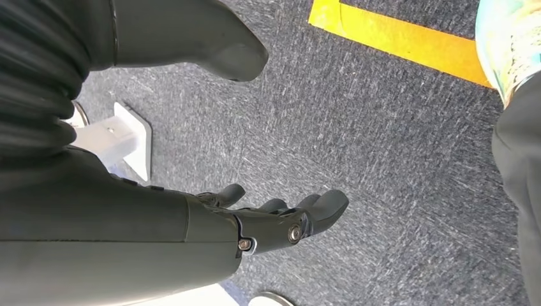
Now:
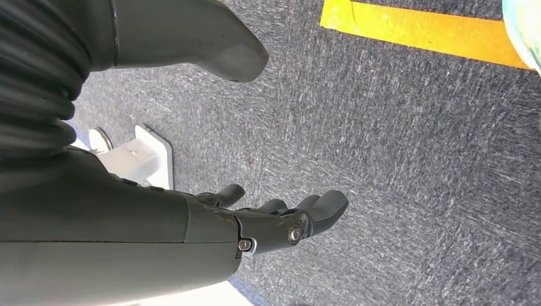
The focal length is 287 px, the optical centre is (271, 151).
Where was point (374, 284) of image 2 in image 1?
[338, 274]
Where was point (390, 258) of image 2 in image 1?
[355, 251]
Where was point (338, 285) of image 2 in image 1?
[305, 273]
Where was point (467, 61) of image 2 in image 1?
[440, 74]
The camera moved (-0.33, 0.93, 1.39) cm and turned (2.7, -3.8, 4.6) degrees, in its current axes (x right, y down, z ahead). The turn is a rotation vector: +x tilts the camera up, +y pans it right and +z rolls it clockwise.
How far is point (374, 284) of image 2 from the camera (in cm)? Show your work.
Same point in image 1: (338, 274)
Lens distortion: small
Without the rotation = (338, 274) rotated by (-2.7, 3.8, -4.6) degrees = (371, 286)
Disparity in x = 371 - 374 = -3 px, too small to triangulate
Estimated depth: about 57.6 cm
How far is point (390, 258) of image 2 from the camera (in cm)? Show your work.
Same point in image 1: (355, 251)
Lens distortion: small
Without the rotation = (355, 251) rotated by (-2.7, 3.8, -4.6) degrees = (386, 261)
Disparity in x = 386 - 390 = -4 px, too small to triangulate
Estimated depth: about 53.8 cm
